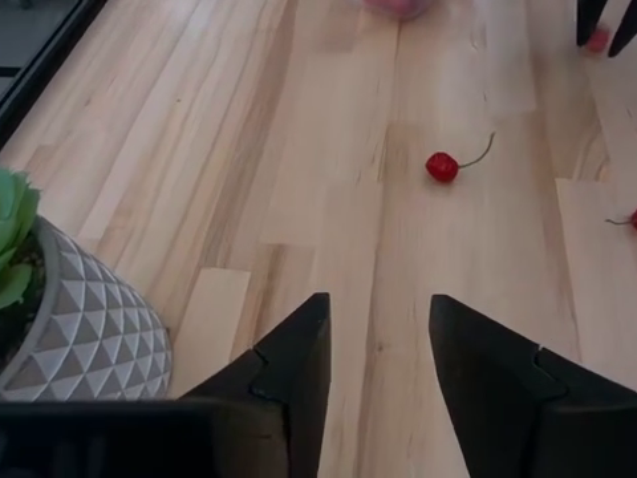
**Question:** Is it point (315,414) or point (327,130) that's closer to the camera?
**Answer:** point (315,414)

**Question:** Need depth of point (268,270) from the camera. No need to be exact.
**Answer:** 332 millimetres

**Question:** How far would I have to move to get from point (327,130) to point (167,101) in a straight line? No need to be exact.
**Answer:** 179 millimetres

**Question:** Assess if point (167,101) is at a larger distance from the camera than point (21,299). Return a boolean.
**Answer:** true

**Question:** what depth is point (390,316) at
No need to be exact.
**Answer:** 299 millimetres

